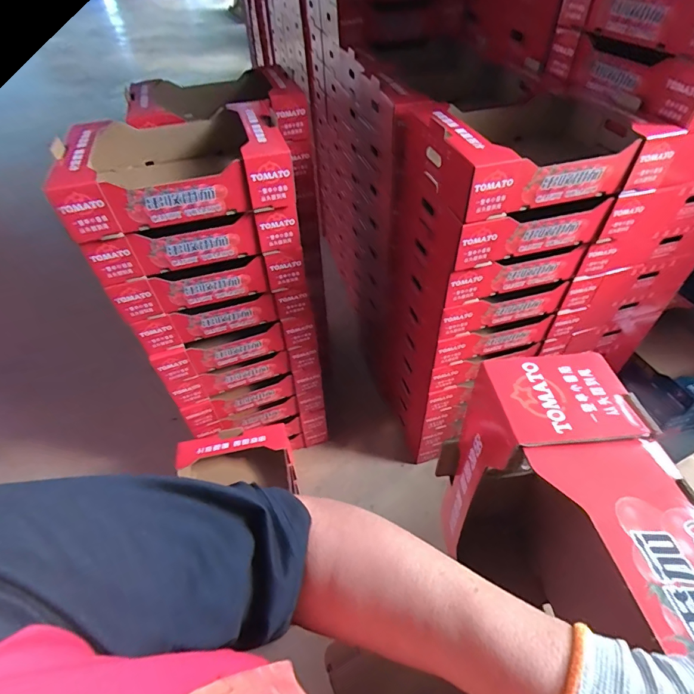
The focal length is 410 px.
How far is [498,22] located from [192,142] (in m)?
0.877

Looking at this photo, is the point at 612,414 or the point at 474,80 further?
the point at 474,80

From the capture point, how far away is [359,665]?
17.40 inches

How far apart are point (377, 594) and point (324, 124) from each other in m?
1.933

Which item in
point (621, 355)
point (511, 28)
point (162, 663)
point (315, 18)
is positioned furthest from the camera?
point (315, 18)

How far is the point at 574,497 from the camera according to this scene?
259 mm

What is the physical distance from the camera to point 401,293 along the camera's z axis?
3.742 feet

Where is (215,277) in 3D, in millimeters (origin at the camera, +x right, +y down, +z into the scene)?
(-276, -146, 860)

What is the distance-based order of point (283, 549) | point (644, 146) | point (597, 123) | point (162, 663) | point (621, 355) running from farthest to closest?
point (621, 355) → point (597, 123) → point (644, 146) → point (283, 549) → point (162, 663)

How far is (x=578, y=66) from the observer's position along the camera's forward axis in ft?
2.884

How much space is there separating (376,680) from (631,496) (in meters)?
0.343

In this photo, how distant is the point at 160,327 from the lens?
90.8 cm

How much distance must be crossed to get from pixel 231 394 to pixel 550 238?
34.03 inches

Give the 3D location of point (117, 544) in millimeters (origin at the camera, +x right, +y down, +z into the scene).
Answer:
(-103, 88, 183)

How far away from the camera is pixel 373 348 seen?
1.534 meters

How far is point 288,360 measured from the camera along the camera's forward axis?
111.3cm

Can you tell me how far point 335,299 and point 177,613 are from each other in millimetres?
1884

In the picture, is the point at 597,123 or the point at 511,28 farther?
the point at 511,28

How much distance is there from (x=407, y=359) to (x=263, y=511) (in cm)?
105.5

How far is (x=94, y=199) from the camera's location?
2.152ft

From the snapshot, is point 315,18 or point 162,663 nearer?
point 162,663

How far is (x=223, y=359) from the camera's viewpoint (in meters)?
1.028

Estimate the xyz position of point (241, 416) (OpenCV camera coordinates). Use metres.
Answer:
(-0.313, 0.206, 1.213)
